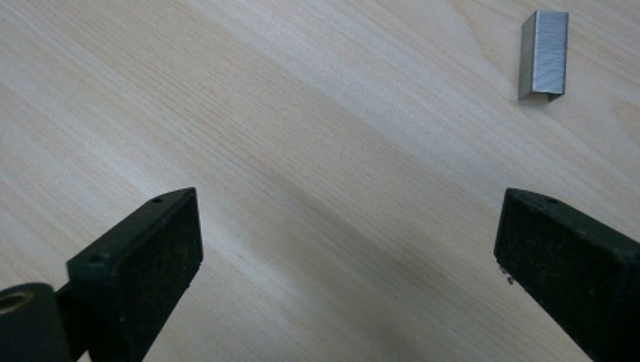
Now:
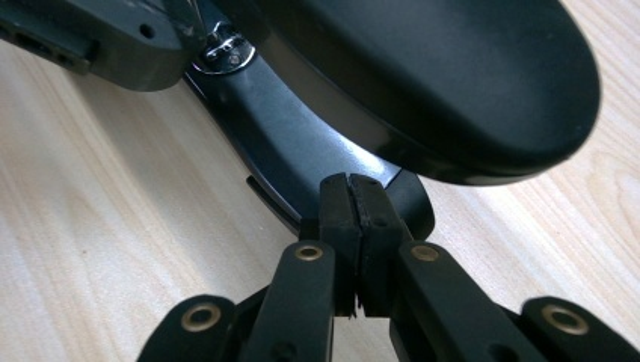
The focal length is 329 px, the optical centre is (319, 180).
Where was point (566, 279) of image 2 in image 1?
[266, 27]
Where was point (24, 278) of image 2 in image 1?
out of view
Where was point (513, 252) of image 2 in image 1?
[218, 21]
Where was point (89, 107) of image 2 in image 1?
out of view
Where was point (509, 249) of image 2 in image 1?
[214, 20]
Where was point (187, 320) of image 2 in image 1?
on the gripper
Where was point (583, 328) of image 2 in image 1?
on the gripper
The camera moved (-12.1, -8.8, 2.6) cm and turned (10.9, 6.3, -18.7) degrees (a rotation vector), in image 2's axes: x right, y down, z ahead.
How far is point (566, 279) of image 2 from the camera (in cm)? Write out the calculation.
Match in image 1: (266, 27)
Lens distortion: small
Without the rotation = (266, 27) rotated by (-10.9, -6.3, 18.7) degrees = (274, 81)
Parallax in x = 274 − 566 = -292 px
Pixels from centre = 274 − 319 = -45 px
Depth = (focal length × move right − pixels from centre × move ahead) / parallax = (329 × (-12.1) − (-45) × 2.6) / (-292) = (-3980.9 − (-117)) / (-292) = -3863.9 / (-292) = 13.2 cm
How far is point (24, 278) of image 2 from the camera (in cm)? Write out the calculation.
Match in image 1: out of view, so can't triangulate
Depth ≈ 11.3 cm
